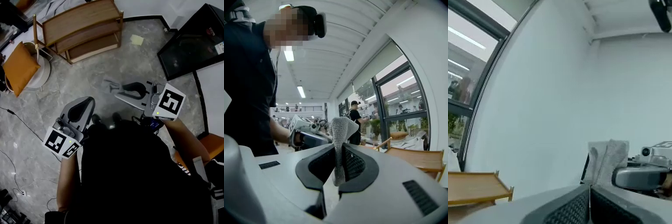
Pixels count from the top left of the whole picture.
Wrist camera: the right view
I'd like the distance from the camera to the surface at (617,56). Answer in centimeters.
152 cm
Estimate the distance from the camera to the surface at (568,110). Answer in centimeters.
163 cm
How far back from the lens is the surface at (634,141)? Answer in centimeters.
106 cm
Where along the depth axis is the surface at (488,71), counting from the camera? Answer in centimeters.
114 cm
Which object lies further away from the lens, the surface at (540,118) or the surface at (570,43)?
The surface at (570,43)
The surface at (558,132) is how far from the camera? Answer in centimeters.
152 cm
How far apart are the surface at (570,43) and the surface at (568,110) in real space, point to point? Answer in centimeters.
88 cm
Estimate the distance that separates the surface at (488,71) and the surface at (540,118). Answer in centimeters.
69 cm
